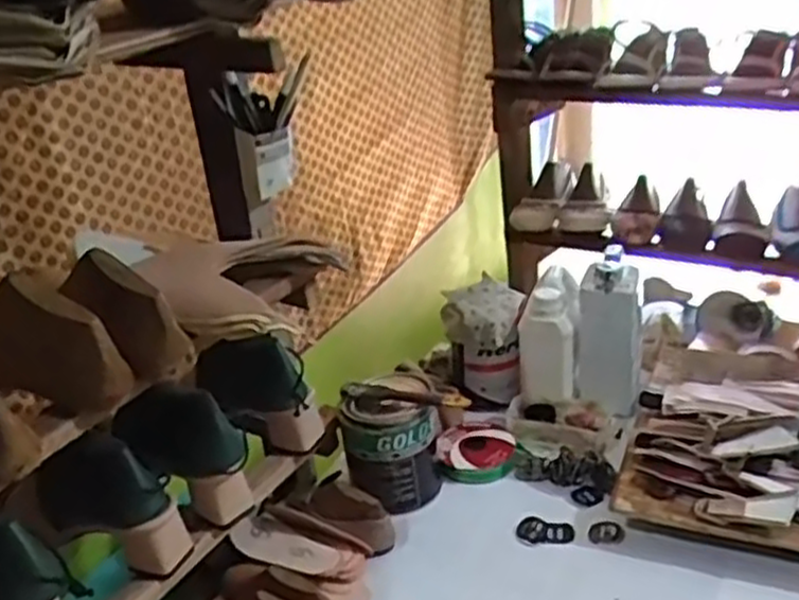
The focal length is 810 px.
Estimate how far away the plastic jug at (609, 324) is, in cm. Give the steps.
Edges: (619, 252), (612, 415)
True size: about 20.9 cm
Size in pixels = sqrt((619 - 612)^2 + (415 - 252)^2) = 163 px
Depth = focal length * true size / size in pixels = 810 * 20.9 / 163 = 103.9 cm
